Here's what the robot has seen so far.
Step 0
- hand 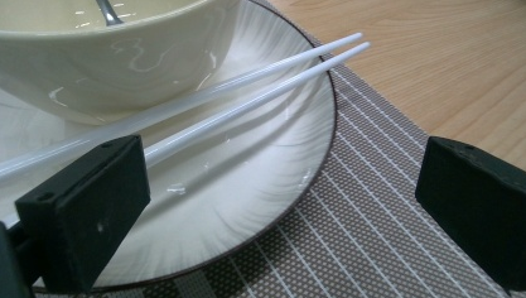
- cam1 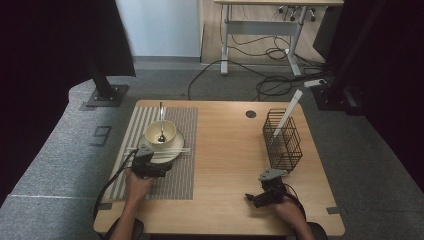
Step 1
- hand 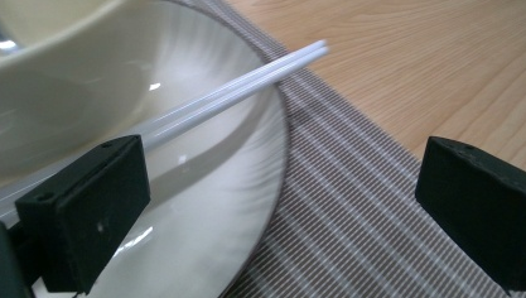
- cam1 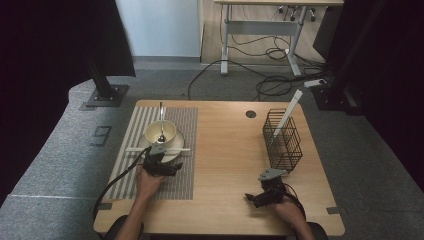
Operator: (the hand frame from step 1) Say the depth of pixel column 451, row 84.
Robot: Approximately 0.179 meters.
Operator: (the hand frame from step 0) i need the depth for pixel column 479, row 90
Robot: Approximately 0.201 meters.
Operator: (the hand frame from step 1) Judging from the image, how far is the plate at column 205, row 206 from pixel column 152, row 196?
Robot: Approximately 0.024 meters.
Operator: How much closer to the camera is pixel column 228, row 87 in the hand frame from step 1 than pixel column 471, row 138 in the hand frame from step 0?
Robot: 0.050 meters.
